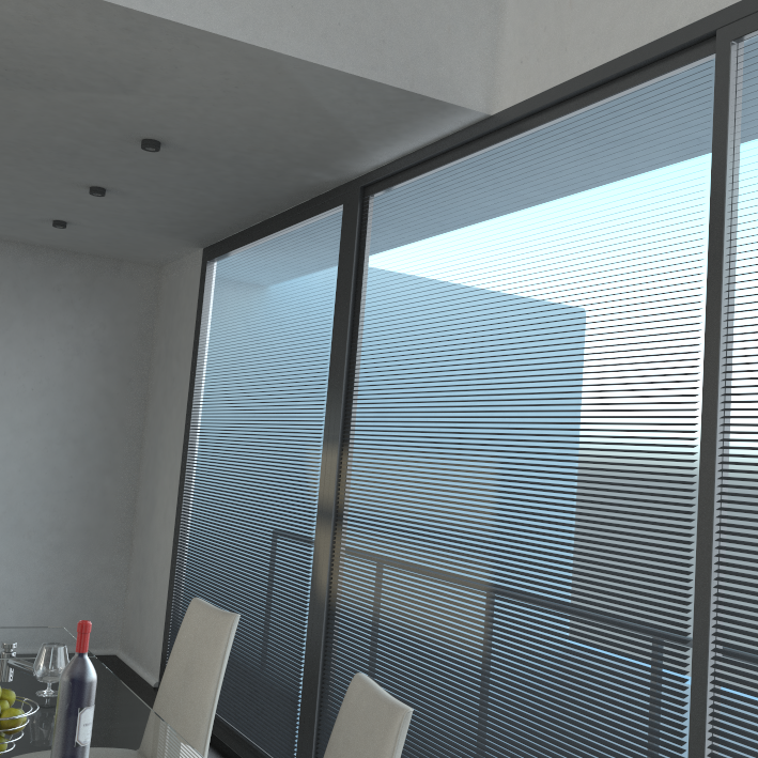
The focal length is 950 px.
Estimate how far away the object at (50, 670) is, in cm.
262.9
